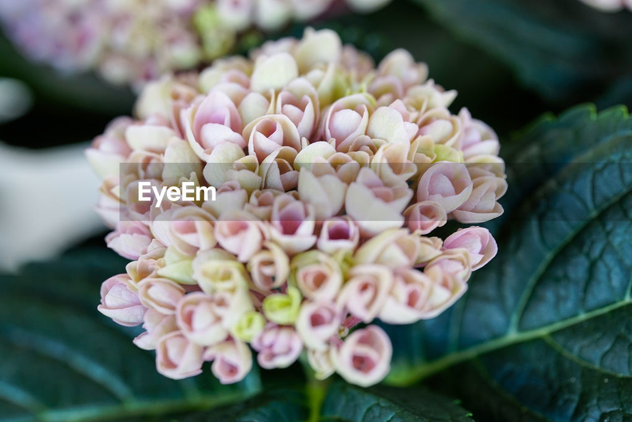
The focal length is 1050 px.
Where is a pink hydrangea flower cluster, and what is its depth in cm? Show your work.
Position in the image: (295, 209)
Opposite edges: (119, 253), (497, 158)
Apparent size = √((497 − 119)² + (253 − 158)²) = 390 px
Physical size ≈ 12.4 cm
Distance = focal length × physical size / apparent size = 1050 × 12.4 / 390 = 33.4 cm
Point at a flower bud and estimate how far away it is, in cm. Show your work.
Position in the image: (363, 356)
Opposite edges: (342, 376), (387, 334)
Apparent size = √((387 − 342)² + (376 − 334)²) = 62 px
Physical size ≈ 1.8 cm
Distance = focal length × physical size / apparent size = 1050 × 1.8 / 62 = 30.5 cm
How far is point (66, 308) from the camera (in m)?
0.467
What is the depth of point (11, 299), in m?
0.476
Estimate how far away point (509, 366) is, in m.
0.410
